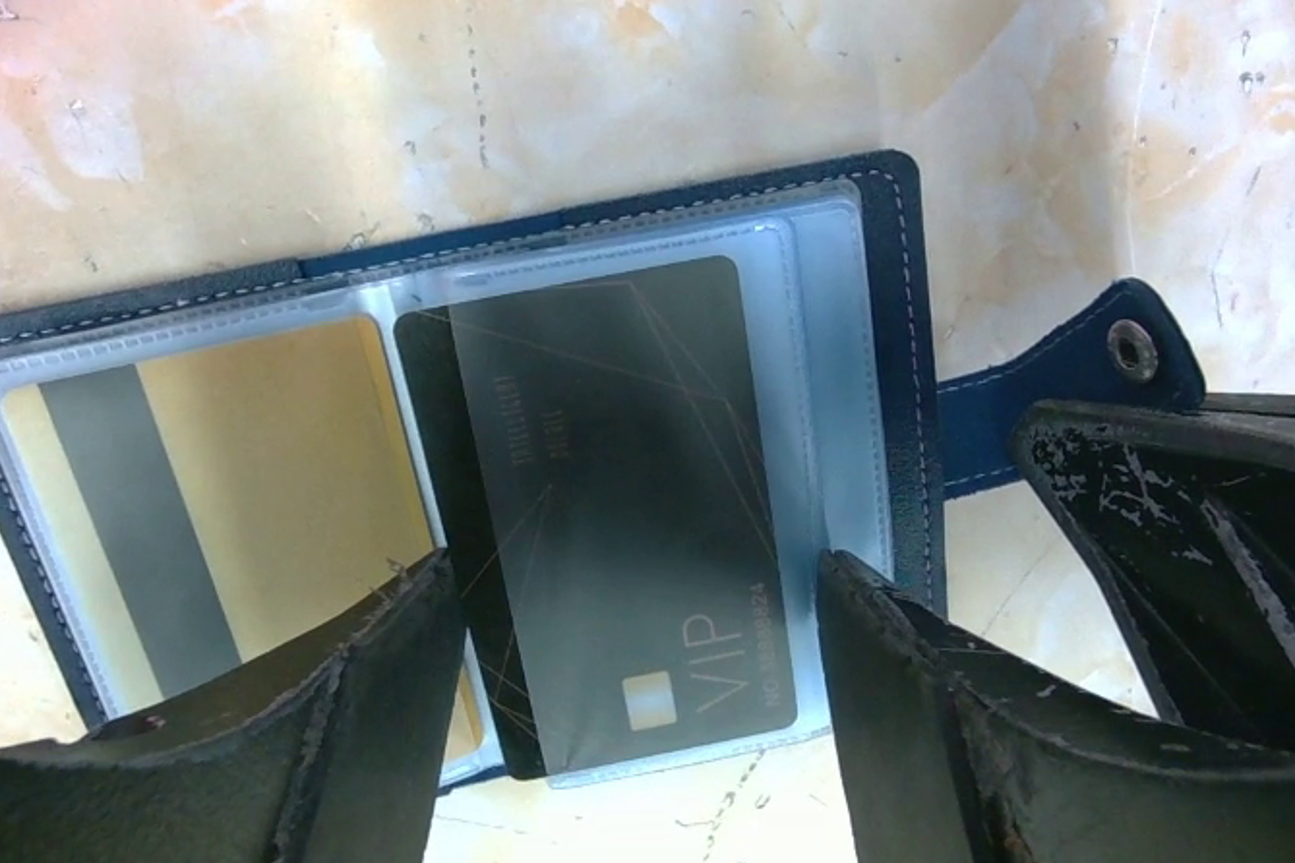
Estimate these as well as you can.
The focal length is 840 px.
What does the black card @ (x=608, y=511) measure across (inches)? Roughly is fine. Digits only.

2

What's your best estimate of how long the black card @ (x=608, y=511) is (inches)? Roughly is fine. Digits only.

4

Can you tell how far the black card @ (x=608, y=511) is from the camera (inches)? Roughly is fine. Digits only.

6

